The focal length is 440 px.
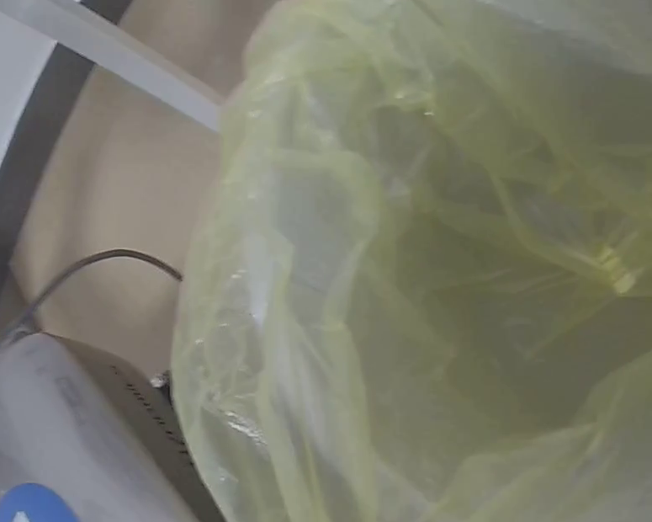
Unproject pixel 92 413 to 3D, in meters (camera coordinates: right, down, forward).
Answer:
(-0.117, 0.071, 0.195)

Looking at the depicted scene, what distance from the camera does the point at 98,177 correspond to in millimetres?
706

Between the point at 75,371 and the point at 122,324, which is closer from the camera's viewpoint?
the point at 75,371

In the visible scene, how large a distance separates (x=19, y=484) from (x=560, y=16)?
29.4 centimetres

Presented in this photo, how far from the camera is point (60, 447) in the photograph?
0.174 m

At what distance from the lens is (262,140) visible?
12.4 centimetres

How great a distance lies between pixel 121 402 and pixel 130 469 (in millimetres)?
51

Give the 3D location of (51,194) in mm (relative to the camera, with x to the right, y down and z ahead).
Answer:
(-550, -144, 816)

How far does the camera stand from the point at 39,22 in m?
0.274

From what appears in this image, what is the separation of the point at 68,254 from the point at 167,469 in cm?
65.5

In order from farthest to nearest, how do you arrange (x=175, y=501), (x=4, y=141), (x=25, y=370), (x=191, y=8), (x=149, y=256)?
(x=4, y=141), (x=191, y=8), (x=149, y=256), (x=25, y=370), (x=175, y=501)

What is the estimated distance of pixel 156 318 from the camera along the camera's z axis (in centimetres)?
53.4

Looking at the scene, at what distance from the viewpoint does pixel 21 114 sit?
0.771m

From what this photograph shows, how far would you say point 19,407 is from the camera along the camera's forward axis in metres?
0.195

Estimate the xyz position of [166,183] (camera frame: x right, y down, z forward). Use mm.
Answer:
(-213, -105, 579)

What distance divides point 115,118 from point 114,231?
22.3cm

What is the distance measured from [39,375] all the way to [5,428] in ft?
0.109

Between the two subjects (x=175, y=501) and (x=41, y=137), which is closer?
(x=175, y=501)

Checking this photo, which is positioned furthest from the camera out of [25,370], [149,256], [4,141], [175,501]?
[4,141]

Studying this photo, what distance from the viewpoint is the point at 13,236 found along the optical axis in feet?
2.776

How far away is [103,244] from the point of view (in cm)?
64.6

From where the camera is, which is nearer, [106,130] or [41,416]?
[41,416]

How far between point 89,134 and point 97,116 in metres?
0.036
